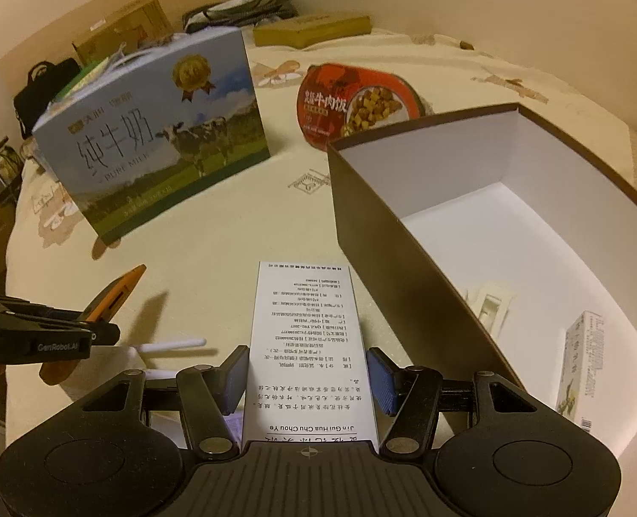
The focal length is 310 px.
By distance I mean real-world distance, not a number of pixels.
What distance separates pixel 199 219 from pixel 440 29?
3.390ft

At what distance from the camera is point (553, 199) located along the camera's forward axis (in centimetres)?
29.0

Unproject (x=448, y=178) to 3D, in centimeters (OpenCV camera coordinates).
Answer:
(14.3, -8.9, 32.3)

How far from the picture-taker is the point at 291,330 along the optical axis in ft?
0.473

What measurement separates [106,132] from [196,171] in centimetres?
13.9

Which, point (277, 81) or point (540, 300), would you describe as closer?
point (540, 300)

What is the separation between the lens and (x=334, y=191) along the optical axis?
268 millimetres

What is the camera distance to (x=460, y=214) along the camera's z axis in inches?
13.20

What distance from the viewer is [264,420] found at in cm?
10.8

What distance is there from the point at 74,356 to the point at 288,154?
0.391 m

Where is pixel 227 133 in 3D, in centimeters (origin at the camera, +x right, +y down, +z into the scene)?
(-11.9, -16.8, 38.9)

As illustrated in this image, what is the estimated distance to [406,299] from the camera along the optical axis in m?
0.206

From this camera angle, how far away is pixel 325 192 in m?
0.386

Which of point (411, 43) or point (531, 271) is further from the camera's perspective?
point (411, 43)

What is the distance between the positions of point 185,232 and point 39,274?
0.963 ft

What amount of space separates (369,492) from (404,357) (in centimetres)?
21.4

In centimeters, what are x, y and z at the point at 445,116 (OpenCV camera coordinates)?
(12.1, -13.6, 26.5)

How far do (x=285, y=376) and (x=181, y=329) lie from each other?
0.200 m

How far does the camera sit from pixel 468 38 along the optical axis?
77.4cm

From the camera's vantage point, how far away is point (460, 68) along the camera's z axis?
0.675 metres

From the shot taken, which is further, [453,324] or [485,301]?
[485,301]

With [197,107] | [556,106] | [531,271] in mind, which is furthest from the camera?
[556,106]

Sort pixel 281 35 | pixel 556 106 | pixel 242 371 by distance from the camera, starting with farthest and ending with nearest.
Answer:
1. pixel 281 35
2. pixel 556 106
3. pixel 242 371
